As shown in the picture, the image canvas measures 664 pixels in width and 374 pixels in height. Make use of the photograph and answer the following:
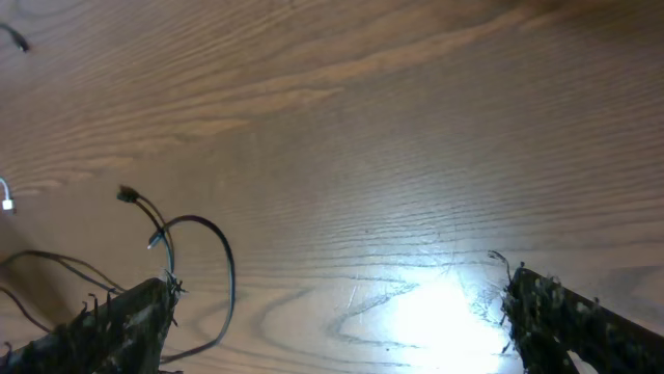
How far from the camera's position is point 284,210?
1.106ft

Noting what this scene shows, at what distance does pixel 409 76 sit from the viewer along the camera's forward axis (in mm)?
271

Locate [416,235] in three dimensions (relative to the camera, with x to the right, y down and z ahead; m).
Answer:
(0.075, 0.043, 0.288)

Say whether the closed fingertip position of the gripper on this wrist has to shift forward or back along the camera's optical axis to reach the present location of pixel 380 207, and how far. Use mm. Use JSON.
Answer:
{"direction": "forward", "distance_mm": 202}

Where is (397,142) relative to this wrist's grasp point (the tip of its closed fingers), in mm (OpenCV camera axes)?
(58, -71, 188)

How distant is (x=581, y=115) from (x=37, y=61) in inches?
24.95

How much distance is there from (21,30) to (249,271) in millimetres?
472

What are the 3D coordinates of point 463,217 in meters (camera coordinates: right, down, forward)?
(0.108, 0.026, 0.271)

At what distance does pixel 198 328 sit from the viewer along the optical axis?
41.3 cm

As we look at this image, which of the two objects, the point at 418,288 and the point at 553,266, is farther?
the point at 418,288

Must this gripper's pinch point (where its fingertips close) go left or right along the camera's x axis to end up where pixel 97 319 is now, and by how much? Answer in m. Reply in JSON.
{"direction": "left", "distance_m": 0.048}

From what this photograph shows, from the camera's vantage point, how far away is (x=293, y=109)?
0.32 m

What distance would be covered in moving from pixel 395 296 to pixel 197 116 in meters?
0.27

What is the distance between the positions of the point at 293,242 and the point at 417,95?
0.597 ft

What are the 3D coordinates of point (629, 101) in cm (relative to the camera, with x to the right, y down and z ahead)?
(19.7, -5.5, 21.8)

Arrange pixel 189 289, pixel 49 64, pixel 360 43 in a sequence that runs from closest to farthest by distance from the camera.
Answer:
pixel 360 43 < pixel 189 289 < pixel 49 64

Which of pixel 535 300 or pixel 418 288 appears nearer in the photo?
pixel 535 300

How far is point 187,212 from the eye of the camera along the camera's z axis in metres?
0.39

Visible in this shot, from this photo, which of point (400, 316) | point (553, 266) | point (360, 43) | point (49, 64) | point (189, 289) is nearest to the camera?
point (553, 266)

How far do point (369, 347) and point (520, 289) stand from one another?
0.876ft

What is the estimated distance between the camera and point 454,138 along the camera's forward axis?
0.868 ft

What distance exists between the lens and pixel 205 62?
348 millimetres

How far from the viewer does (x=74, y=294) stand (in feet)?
1.68

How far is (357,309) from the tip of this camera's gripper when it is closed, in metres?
0.24

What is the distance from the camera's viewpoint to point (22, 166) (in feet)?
1.70

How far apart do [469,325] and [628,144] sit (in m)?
0.18

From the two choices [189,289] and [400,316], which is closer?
[400,316]
